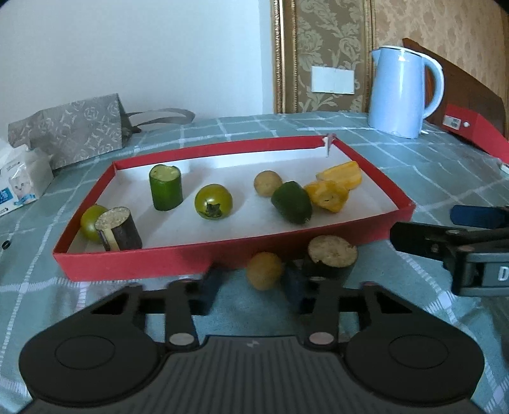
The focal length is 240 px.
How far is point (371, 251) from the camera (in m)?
0.18
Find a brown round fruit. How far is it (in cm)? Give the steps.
Location: (268, 183)
Edges: (257, 193), (275, 172)
Apparent size = √((275 - 257)² + (193 - 172)²) = 28 px
Actual size ≈ 2.9 cm
Depth = focal length · actual size / apparent size = 240 · 2.9 / 28 = 24.9 cm
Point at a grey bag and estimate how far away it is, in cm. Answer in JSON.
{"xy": [73, 131], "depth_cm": 35.9}
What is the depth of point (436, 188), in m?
0.28
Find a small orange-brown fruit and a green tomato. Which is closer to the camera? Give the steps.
Small orange-brown fruit: pixel (265, 270), depth ≈ 14.8 cm
Green tomato: pixel (213, 201), depth ≈ 20.4 cm
Compare the depths: 14.8 < 20.4
Closer to the camera: small orange-brown fruit
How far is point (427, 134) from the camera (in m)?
0.54
